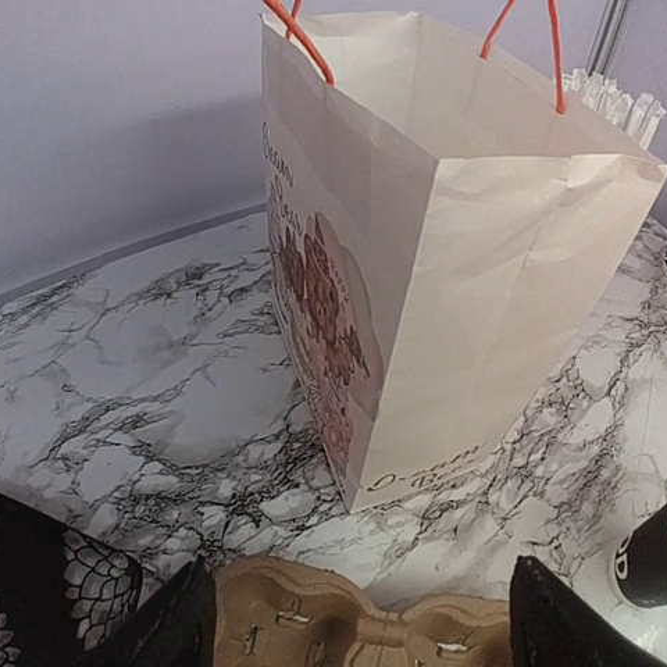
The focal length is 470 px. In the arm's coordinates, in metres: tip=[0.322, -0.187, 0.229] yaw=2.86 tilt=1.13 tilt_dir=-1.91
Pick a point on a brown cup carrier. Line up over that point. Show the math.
Brown cup carrier: pixel (291, 614)
Going straight down, the gripper lands at: (322, 644)
Offset right in the picture ≈ -0.021 m
Offset up in the picture ≈ 0.018 m
Picture right, in the arm's axes = (cos(yaw), sin(yaw)) = (cos(2.86), sin(2.86)) = (-0.961, 0.278)
Picture up, in the arm's axes = (-sin(yaw), cos(yaw)) = (-0.278, -0.961)
Move = offset right · picture right + offset up · picture up = -0.021 · (-0.961, 0.278) + 0.018 · (-0.278, -0.961) = (0.015, -0.023) m
Goal = tip + move = (0.322, -0.187) + (0.015, -0.023) = (0.337, -0.210) m
Distance to move = √(0.015² + (-0.023)²) = 0.027 m
Lined up to begin with (within 0.02 m)? 0.027 ≥ 0.02, so no
